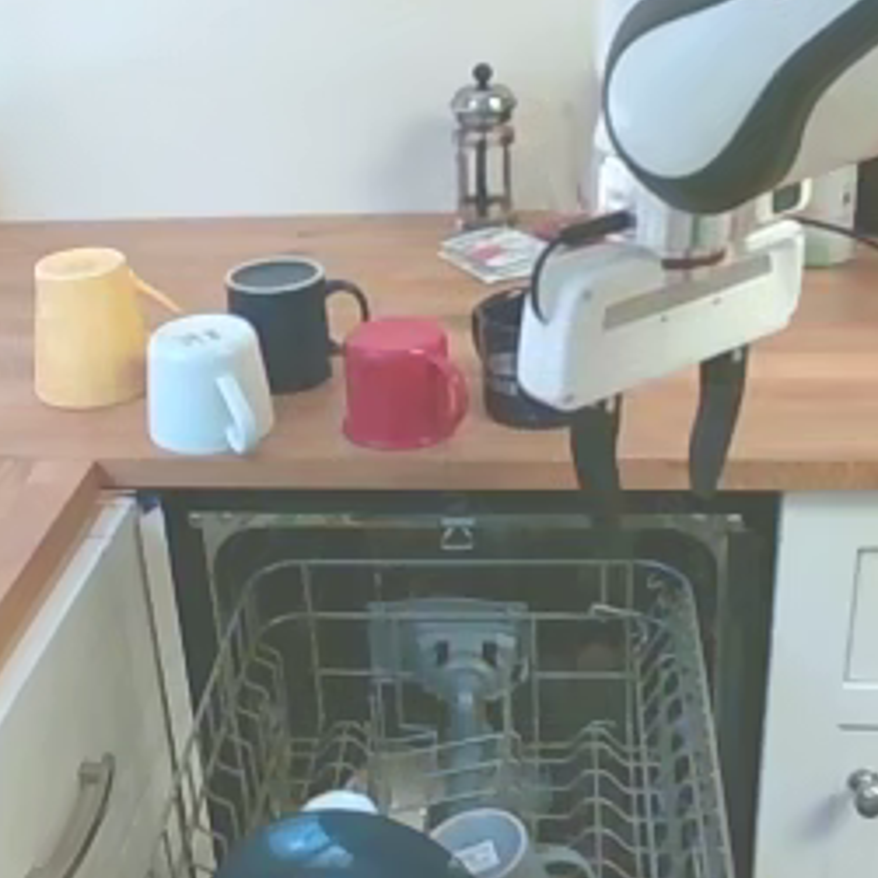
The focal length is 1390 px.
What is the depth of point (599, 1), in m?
0.723
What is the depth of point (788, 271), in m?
0.817
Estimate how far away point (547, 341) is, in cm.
73.1
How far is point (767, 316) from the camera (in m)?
0.821
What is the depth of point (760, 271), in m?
0.809
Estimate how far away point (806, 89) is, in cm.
56.1
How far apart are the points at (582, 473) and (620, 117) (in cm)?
25.6
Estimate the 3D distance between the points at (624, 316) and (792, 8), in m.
0.229
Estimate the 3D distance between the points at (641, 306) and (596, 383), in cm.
5.0
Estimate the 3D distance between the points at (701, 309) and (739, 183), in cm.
19.6
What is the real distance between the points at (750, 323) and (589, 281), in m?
0.145
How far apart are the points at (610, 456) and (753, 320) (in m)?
0.123
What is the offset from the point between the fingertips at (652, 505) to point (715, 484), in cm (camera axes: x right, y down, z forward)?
4.1, -1.2, 1.2
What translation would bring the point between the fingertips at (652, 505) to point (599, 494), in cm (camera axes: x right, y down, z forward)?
-4.0, -1.0, -4.1
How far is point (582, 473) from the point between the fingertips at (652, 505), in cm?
6.4
